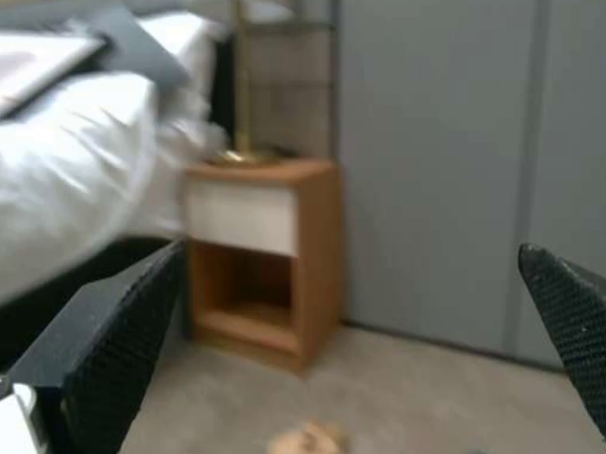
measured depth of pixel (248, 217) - 0.716m
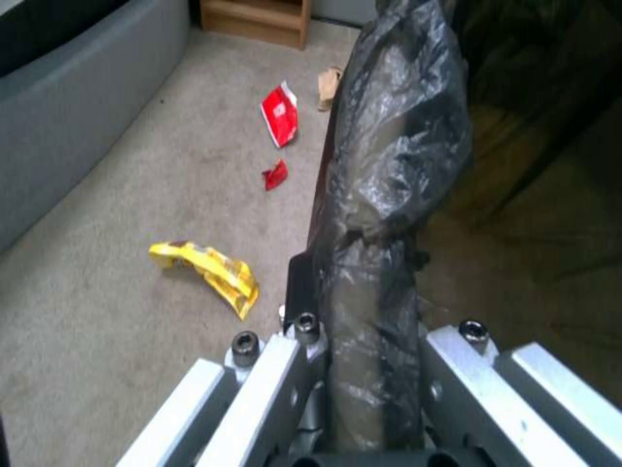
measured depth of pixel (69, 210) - 0.571m
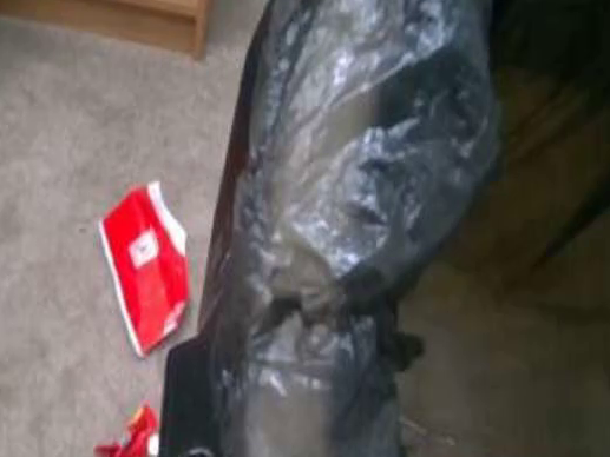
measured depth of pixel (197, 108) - 0.889m
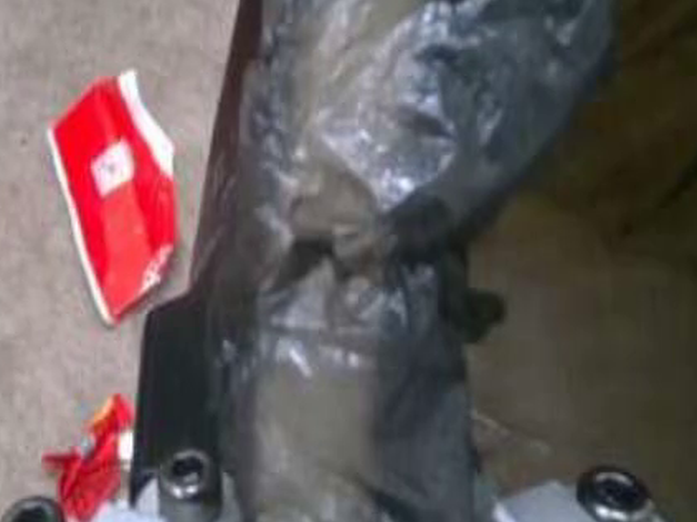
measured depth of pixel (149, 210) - 0.575m
